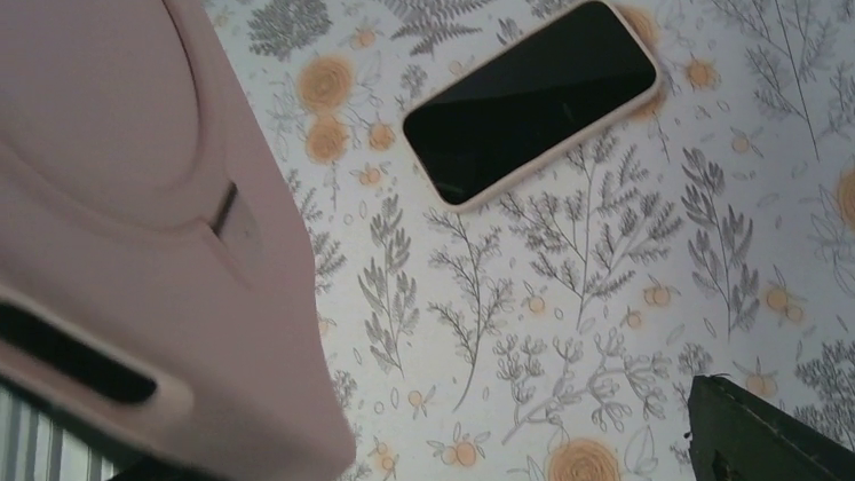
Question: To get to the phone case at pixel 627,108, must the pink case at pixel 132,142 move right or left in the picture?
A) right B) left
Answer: A)

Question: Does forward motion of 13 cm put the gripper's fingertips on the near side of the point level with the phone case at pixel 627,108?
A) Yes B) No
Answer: A)

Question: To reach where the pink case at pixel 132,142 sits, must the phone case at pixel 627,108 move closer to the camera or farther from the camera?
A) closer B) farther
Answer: A)

